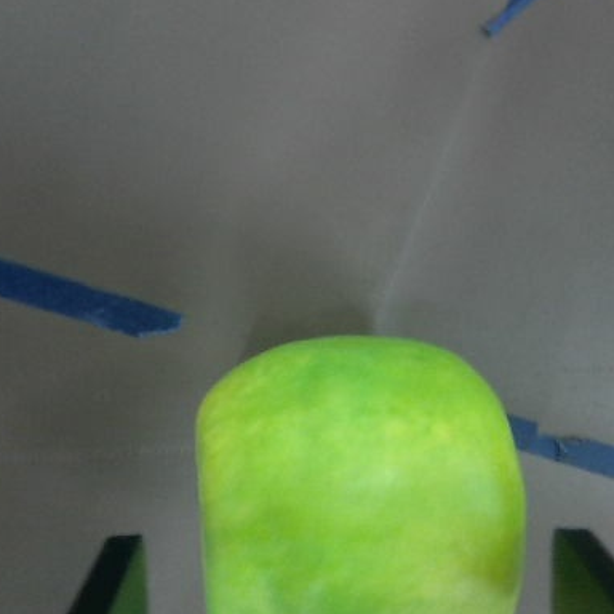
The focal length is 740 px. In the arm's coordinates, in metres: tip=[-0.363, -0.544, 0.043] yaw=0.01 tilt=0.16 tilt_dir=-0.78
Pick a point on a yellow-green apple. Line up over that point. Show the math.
Yellow-green apple: pixel (360, 526)
Where the gripper would land: (344, 555)
Offset right in the picture: about 0.001 m
Offset up in the picture: about 0.013 m
Picture right, in the arm's axes = (cos(yaw), sin(yaw)) = (cos(0.01), sin(0.01)) = (1.000, 0.010)
Picture up, in the arm's axes = (-sin(yaw), cos(yaw)) = (-0.010, 1.000)
Move = offset right * picture right + offset up * picture up = 0.001 * (1.000, 0.010) + 0.013 * (-0.010, 1.000) = (0.001, 0.013) m
Target = tip + move = (-0.363, -0.544) + (0.001, 0.013) = (-0.362, -0.531) m
Distance to move = sqrt(0.001^2 + 0.013^2) = 0.013 m
Lined up before moving (within 0.02 m)? 0.013 < 0.02, so yes
